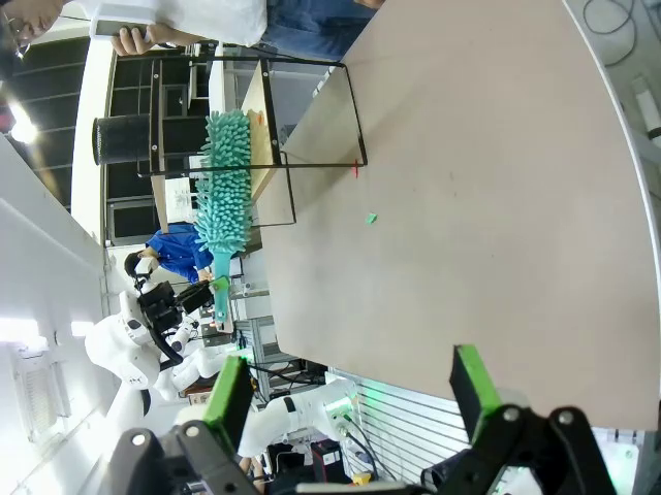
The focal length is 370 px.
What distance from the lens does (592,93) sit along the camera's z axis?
24.0cm

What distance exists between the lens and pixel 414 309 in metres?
0.528

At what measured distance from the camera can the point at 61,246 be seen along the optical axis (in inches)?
132.89

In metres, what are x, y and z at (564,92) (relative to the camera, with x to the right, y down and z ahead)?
(0.212, -0.148, 0.266)

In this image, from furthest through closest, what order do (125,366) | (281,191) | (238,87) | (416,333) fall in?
(238,87), (281,191), (125,366), (416,333)

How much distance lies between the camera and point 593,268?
0.268 m

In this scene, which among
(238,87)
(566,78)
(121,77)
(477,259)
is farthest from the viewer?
(121,77)

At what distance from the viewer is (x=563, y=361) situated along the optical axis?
301 mm

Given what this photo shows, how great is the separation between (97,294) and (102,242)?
0.790 meters

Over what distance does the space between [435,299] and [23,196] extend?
351.8 centimetres

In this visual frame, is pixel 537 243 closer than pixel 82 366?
Yes

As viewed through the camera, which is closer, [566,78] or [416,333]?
[566,78]

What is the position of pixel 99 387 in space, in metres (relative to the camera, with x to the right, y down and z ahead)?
(-2.880, 1.648, 3.779)

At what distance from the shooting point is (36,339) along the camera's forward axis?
236.7 cm

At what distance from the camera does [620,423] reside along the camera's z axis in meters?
0.236

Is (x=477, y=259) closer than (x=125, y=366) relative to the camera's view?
Yes

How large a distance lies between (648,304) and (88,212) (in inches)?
219.93

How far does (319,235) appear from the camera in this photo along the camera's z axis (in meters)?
0.829

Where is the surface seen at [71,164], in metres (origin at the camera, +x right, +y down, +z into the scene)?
(-3.717, -1.299, 4.290)

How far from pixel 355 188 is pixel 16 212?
3139 mm

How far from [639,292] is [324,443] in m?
2.339

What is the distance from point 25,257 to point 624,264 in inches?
142.05

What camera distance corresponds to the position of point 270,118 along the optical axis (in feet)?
1.796
